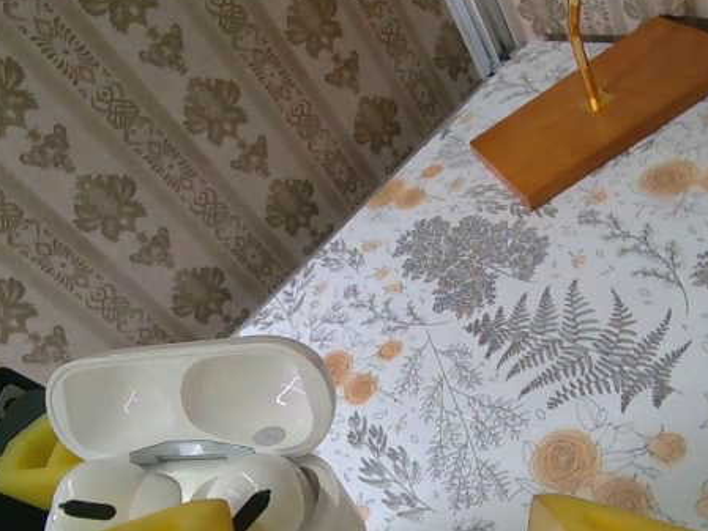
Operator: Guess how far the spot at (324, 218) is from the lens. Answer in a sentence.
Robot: It's about 73.8 cm away.
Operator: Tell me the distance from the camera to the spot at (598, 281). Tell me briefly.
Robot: Close to 43.3 cm.
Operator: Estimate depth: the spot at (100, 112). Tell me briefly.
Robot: Roughly 57.8 cm.
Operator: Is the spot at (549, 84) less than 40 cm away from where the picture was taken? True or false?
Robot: False.
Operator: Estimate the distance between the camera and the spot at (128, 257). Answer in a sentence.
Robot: The spot at (128, 257) sits about 63.0 cm away.
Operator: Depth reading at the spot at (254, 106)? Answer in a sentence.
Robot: I'd say 65.4 cm.
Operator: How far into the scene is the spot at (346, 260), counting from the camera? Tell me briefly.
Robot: About 61.1 cm.
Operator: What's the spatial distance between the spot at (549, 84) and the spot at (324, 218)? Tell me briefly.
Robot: approx 28.9 cm
